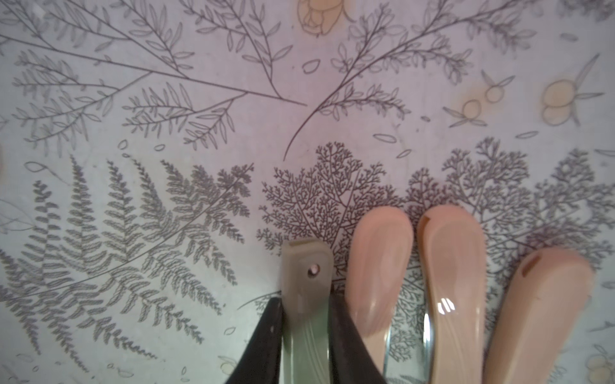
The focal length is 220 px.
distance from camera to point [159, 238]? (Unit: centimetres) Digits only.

10.1

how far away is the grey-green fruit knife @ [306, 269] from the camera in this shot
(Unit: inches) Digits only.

3.3

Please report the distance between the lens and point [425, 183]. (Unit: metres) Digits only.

0.088

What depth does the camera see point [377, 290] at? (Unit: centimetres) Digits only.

8.4

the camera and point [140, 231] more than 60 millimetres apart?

Yes

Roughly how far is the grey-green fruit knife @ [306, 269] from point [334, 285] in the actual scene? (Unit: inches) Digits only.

0.9

